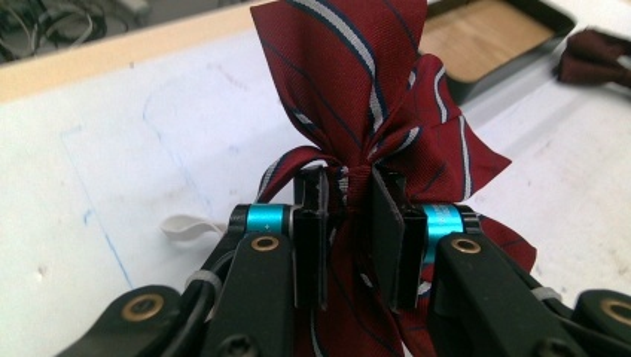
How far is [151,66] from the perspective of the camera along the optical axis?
0.845 ft

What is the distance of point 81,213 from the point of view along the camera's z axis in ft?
0.610

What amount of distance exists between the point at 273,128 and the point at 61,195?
0.449 ft

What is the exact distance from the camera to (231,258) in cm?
7.5

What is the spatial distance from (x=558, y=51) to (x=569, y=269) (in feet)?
0.857

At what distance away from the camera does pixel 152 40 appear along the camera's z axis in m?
0.287

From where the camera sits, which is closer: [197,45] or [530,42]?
[197,45]

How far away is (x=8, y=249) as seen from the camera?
171mm

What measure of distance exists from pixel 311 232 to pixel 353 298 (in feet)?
0.068

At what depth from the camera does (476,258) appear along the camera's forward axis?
6.7 cm

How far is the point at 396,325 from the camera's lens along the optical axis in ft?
0.282

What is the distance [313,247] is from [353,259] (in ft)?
0.046

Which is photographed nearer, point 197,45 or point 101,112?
point 101,112

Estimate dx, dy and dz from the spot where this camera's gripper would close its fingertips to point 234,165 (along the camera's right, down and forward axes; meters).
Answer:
(-0.064, -0.016, 0.102)

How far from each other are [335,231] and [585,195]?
0.818 ft

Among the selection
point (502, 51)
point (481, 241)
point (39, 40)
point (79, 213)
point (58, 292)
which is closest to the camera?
point (481, 241)

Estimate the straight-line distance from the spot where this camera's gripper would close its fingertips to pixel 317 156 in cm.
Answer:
2.7

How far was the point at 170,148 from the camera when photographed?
0.218 meters

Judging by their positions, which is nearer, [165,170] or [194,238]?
[194,238]

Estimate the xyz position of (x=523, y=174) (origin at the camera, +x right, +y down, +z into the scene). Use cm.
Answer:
(15.7, -0.3, 24.3)

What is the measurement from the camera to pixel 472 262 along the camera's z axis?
6.5 cm

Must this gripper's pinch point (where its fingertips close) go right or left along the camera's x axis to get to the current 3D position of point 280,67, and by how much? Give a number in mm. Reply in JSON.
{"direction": "left", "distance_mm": 19}

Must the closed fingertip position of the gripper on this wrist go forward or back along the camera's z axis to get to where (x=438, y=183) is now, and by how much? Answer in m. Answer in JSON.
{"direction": "back", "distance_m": 0.020}

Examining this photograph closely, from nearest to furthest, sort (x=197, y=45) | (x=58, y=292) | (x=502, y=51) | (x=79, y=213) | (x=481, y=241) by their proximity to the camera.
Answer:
(x=481, y=241)
(x=58, y=292)
(x=79, y=213)
(x=197, y=45)
(x=502, y=51)

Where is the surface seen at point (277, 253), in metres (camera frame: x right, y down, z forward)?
(-0.008, 0.016, 0.068)

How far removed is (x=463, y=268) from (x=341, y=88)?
0.051 meters

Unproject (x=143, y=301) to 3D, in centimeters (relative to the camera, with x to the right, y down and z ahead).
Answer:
(-3.1, 2.2, 5.8)
